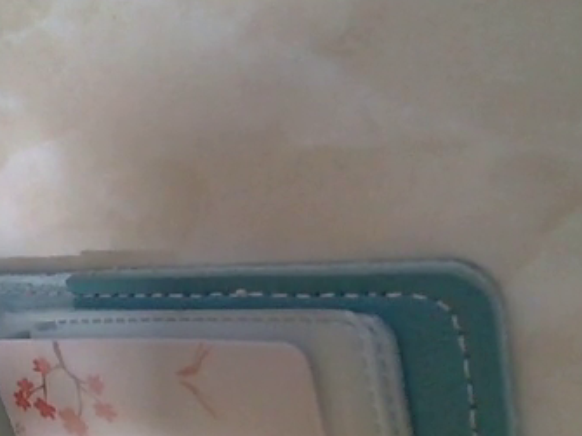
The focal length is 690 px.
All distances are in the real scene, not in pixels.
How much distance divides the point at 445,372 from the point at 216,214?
32 millimetres

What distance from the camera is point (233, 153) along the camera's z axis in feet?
0.26

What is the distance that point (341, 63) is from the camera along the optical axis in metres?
0.07

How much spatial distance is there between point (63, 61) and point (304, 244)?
0.04 metres

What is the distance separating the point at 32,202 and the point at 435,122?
59 millimetres

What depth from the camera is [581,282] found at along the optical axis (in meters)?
0.07

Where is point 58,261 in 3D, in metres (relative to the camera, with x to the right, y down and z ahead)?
(-0.035, 0.006, 0.099)

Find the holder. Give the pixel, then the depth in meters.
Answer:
(456, 388), 0.073 meters

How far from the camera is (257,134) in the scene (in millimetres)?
76

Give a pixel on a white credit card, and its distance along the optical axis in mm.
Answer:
[169, 422], 91 mm

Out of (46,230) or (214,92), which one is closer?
(214,92)

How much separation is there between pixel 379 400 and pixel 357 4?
0.136ft

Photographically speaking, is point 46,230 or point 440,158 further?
point 46,230

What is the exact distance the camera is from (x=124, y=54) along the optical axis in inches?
3.15

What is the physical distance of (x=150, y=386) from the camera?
3.55 inches

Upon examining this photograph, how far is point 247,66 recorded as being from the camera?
0.07 meters

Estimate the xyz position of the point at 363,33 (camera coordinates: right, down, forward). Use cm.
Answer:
(0.7, -1.7, 6.7)

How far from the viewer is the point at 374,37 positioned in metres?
0.07
